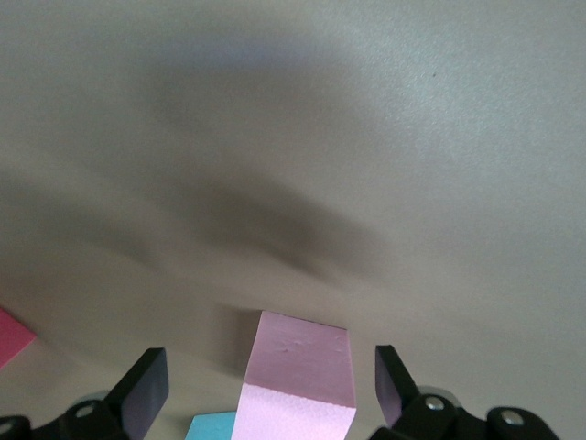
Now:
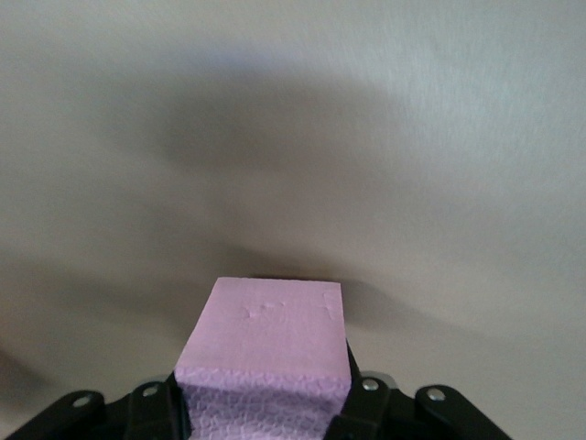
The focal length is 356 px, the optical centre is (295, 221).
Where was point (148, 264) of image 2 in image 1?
[201, 289]
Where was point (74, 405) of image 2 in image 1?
on the gripper
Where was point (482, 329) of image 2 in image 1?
[446, 365]
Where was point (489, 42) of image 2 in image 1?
[487, 180]
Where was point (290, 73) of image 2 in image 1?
[342, 174]
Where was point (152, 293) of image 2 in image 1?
[199, 310]
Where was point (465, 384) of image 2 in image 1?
hidden
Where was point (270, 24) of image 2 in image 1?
[334, 138]
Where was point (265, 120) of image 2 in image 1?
[317, 203]
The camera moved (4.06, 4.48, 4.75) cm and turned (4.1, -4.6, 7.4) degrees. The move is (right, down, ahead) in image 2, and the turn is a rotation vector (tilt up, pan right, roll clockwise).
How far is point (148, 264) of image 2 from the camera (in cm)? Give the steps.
Match in image 1: (201, 289)
Lens distortion: small
Without the rotation = (201, 289) rotated by (-4.1, 4.6, -7.4) degrees = (241, 324)
Shift in x = 241 - 148 = 93 px
Pixels from centre = 241 - 295 = -54 px
Depth = (focal length * move right - pixels from centre * move ahead) / shift = (356 * 4.06 - (-54) * 4.75) / 93 = (1445.36 - (-256.5)) / 93 = 1701.86 / 93 = 18.3 cm
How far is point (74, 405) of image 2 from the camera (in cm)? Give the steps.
Match in image 1: it moves with the camera, so can't triangulate
Depth by eye ~ 10.2 cm
